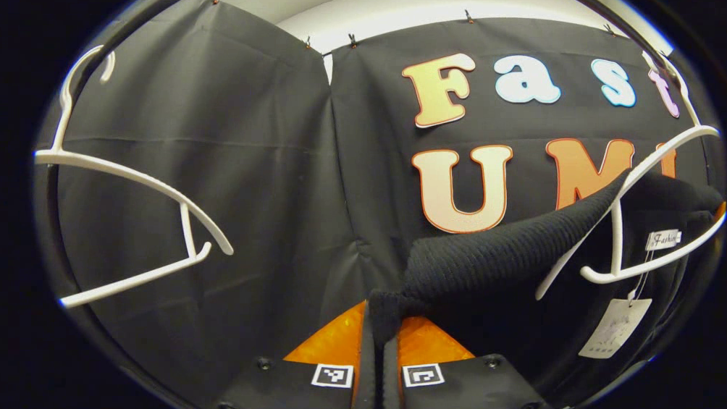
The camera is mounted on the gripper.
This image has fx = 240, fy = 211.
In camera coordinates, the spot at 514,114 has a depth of 60.3cm.
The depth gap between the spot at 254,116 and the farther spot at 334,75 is 37.9cm.
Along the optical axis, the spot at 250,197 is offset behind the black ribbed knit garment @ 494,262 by 48.4cm.
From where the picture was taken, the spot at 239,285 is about 51.0cm away.
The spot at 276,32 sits 67.1cm from the camera.
